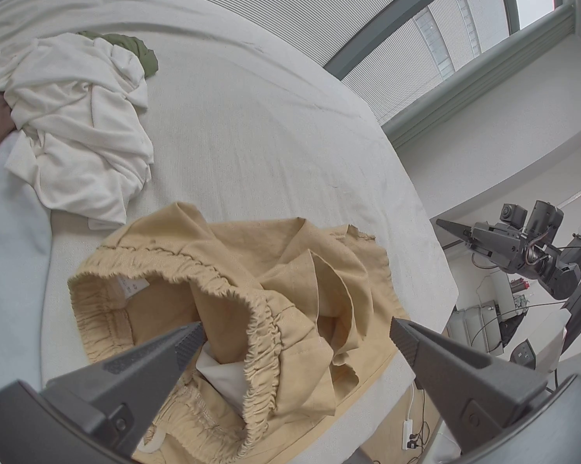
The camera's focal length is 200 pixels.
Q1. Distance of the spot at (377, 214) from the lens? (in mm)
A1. about 483 millimetres

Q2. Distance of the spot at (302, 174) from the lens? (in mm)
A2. about 355 millimetres

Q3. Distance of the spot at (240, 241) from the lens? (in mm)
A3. about 212 millimetres

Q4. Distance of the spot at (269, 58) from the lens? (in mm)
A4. about 503 millimetres

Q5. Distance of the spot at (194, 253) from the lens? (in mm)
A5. about 125 millimetres

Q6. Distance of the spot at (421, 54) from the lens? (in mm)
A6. about 937 millimetres

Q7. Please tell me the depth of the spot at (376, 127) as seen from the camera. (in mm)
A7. about 1064 millimetres

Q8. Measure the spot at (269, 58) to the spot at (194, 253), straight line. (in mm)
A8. about 672 millimetres

